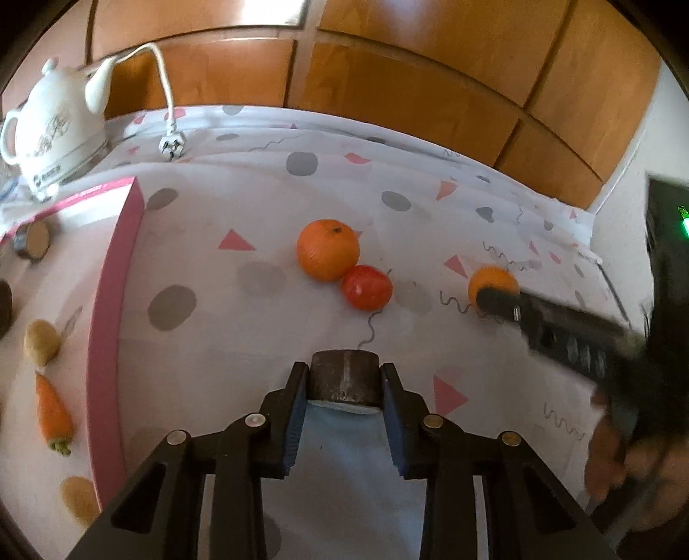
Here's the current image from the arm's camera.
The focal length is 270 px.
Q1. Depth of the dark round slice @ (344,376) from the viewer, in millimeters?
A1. 102mm

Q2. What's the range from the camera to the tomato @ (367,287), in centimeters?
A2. 14.9cm

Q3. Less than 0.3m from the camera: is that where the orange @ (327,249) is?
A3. yes

